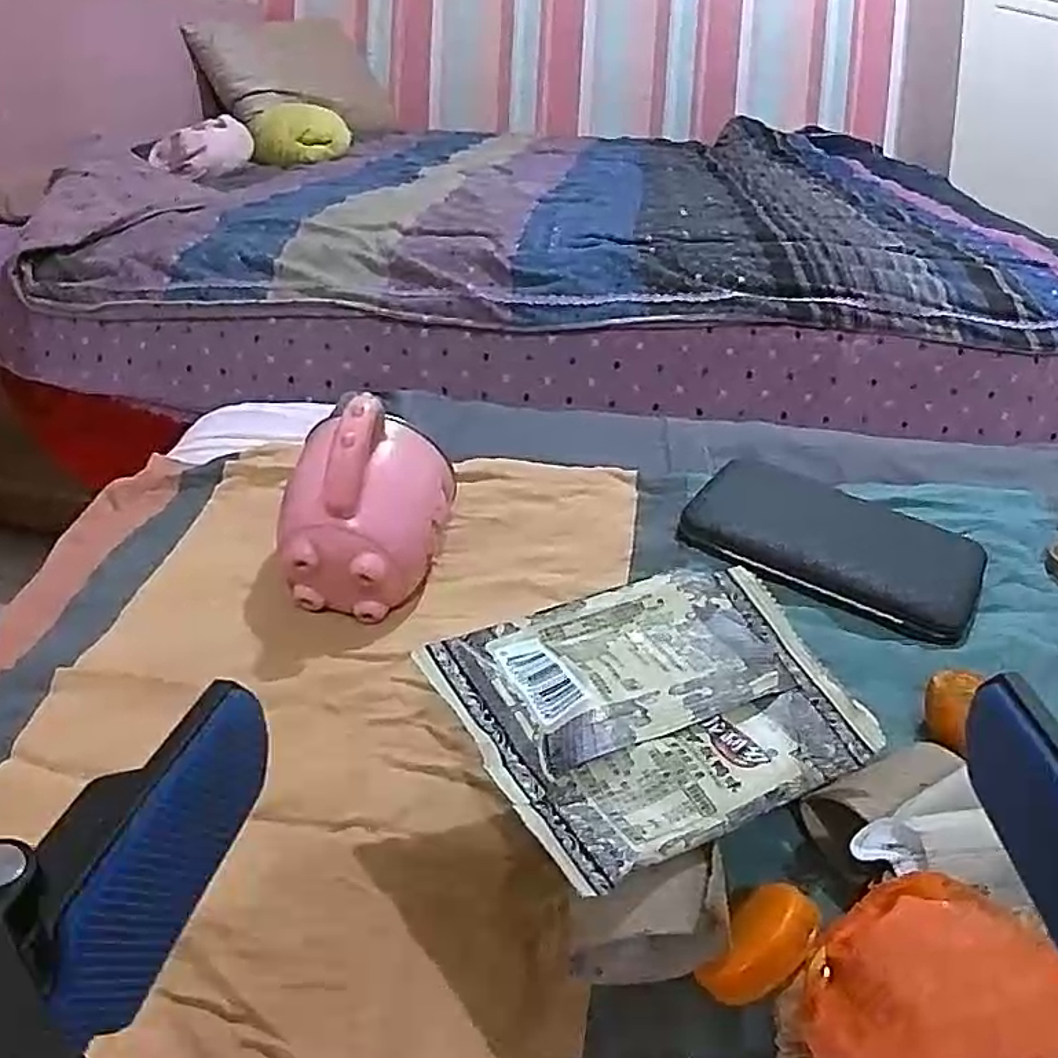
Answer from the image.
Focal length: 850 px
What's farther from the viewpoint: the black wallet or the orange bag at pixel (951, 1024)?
the black wallet
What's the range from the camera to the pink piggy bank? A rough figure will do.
35 cm
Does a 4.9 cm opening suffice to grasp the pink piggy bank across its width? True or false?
false
